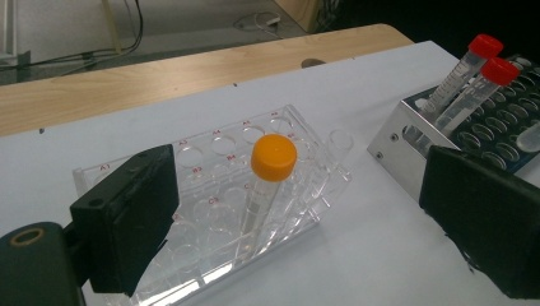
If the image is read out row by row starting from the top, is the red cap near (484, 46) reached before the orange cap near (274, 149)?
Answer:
yes
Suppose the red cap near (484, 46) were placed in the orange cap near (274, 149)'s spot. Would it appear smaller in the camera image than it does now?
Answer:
no
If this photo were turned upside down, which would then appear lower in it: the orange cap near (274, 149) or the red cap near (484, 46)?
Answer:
the red cap
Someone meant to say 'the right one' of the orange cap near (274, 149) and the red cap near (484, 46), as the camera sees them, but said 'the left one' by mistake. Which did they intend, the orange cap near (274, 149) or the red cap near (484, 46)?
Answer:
the red cap
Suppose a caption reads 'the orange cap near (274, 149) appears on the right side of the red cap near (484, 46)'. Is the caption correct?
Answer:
no
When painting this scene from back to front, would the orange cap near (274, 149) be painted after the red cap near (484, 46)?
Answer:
yes
